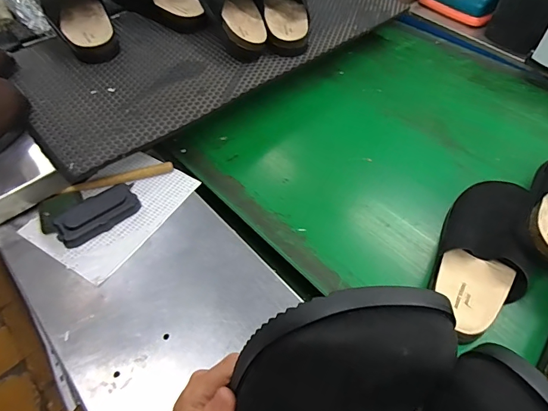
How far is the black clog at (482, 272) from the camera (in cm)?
52.8
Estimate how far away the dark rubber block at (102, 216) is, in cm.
52.8
